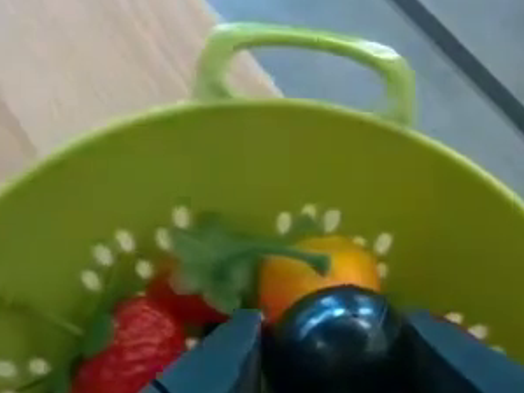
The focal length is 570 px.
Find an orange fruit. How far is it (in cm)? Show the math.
Pixel: (286, 278)
Opposite edges: (258, 290), (372, 255)
Span in pixels = sqrt((372 - 258)^2 + (290 - 255)^2) = 119 px
Real span ≈ 3.1 cm
Depth = focal length * real span / span in pixels = 570 * 3.1 / 119 = 14.8 cm
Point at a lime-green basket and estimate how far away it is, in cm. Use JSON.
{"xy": [263, 160], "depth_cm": 14.1}
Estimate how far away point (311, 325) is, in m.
0.099
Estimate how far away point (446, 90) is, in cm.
154.8
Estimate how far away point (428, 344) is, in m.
0.092
